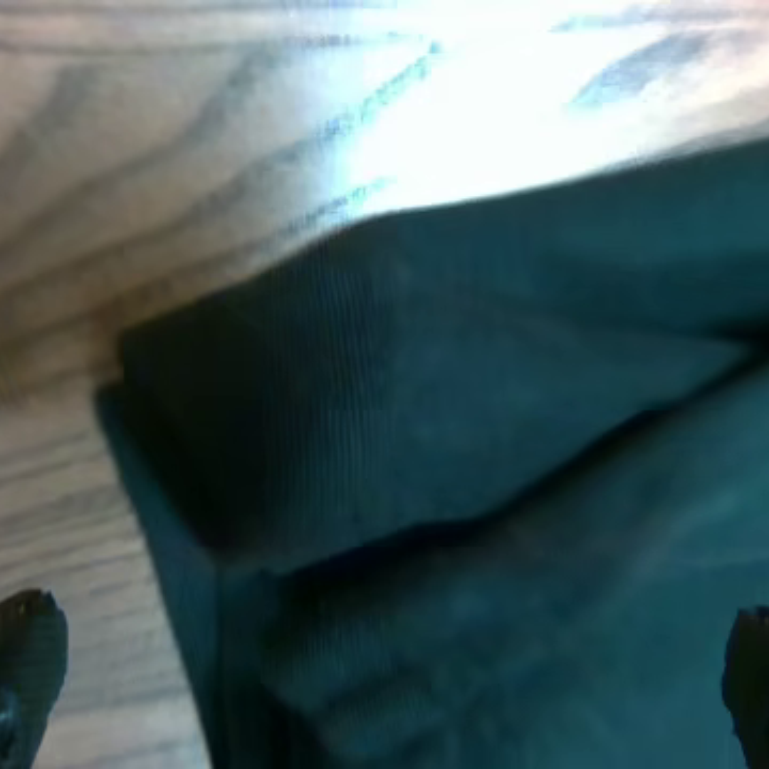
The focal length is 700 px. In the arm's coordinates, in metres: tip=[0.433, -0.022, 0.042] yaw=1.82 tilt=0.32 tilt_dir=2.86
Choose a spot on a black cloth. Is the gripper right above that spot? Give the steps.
Black cloth: pixel (599, 409)
Going straight down, the gripper lands at: (357, 512)
Gap right in the image ≈ 0.051 m
Gap up in the image ≈ 0.019 m
Image right, in the arm's axes = (cos(yaw), sin(yaw)) = (cos(1.82), sin(1.82)) = (-0.247, 0.969)
Image up, in the arm's axes = (-sin(yaw), cos(yaw)) = (-0.969, -0.247)
Move = gap right × image right + gap up × image up = 0.051 × (-0.247, 0.969) + 0.019 × (-0.969, -0.247) = (-0.031, 0.045) m
New position = tip + move = (0.433, -0.022) + (-0.031, 0.045) = (0.402, 0.023) m
Length of the move = √((-0.031)² + 0.045²) = 0.055 m
Lined up (within 0.02 m)? 0.055 ≥ 0.02, so no
